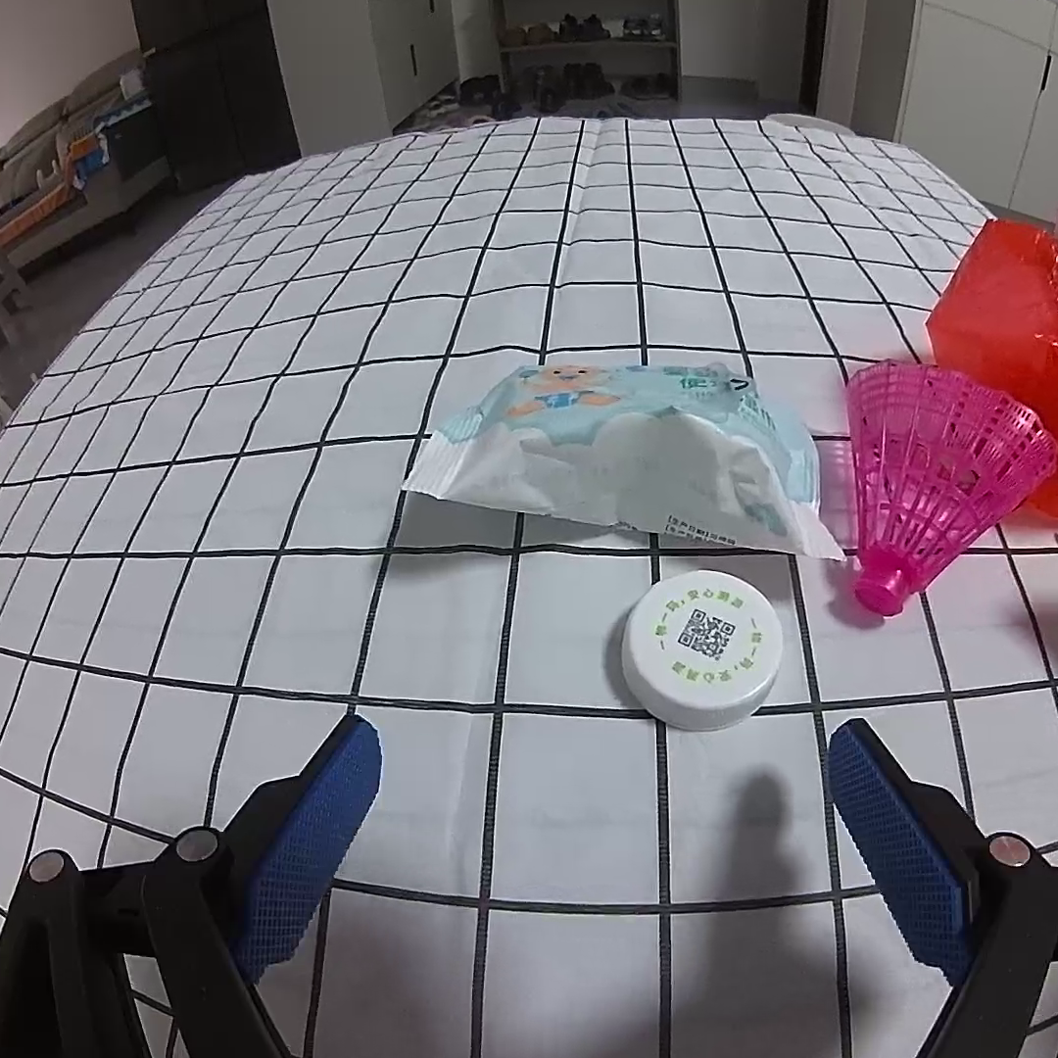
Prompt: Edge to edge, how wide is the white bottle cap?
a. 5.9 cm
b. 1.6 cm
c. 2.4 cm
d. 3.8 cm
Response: d

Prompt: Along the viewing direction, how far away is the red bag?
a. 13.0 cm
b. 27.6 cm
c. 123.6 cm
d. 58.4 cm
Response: a

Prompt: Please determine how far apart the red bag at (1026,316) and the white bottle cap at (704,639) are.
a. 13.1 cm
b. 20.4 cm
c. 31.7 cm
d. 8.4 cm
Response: a

